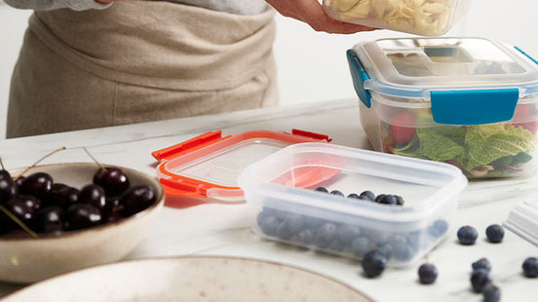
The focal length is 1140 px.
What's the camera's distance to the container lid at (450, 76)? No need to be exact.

Approximately 0.96 m

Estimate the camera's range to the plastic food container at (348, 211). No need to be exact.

Approximately 0.82 m

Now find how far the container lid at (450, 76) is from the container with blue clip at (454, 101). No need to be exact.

Approximately 0.03 m

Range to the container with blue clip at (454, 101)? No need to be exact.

Approximately 0.93 m

